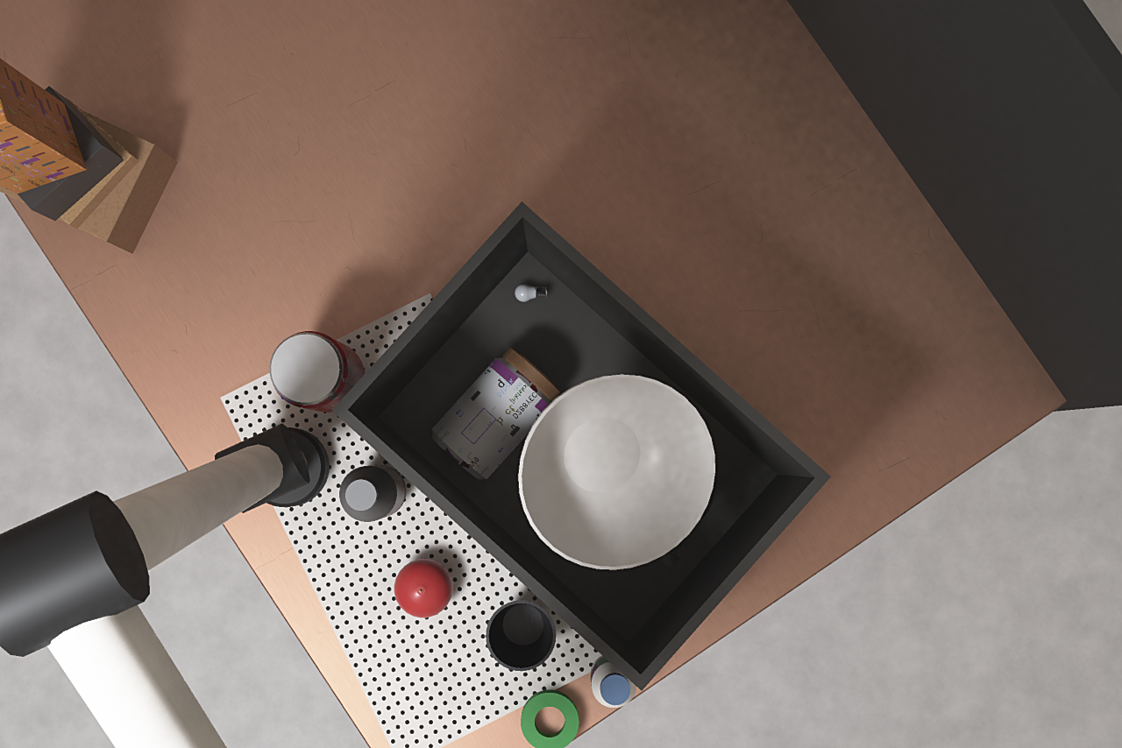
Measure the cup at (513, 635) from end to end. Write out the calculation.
True span: about 7.2 cm
Opposite edges: (486, 635), (555, 635)
Apparent span = 555 - 486 = 69 px
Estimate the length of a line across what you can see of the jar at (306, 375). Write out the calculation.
True span: about 7.5 cm
Opposite edges: (286, 400), (337, 341)
Apparent span = sqrt((337 - 286)^2 + (400 - 341)^2) = 78 px
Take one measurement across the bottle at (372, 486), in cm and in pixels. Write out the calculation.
True span: about 5.4 cm
Opposite edges: (372, 465), (372, 520)
Apparent span = 520 - 465 = 55 px
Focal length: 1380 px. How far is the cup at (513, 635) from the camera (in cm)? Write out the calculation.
Depth = focal length * true span / apparent span = 1380 * 7.2 / 69 = 144.0 cm
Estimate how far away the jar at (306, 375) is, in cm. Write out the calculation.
Depth = focal length * true span / apparent span = 1380 * 7.5 / 78 = 132.7 cm
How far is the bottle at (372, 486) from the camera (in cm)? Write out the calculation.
Depth = focal length * true span / apparent span = 1380 * 5.4 / 55 = 135.5 cm
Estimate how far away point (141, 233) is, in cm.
148.7
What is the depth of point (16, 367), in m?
2.226
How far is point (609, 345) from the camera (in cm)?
148.0
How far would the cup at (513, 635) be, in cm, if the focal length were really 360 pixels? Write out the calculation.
Depth = focal length * true span / apparent span = 360 * 7.2 / 69 = 37.6 cm
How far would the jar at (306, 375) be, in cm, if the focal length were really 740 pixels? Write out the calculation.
Depth = focal length * true span / apparent span = 740 * 7.5 / 78 = 71.2 cm
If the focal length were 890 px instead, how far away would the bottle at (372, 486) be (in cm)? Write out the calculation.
Depth = focal length * true span / apparent span = 890 * 5.4 / 55 = 87.4 cm
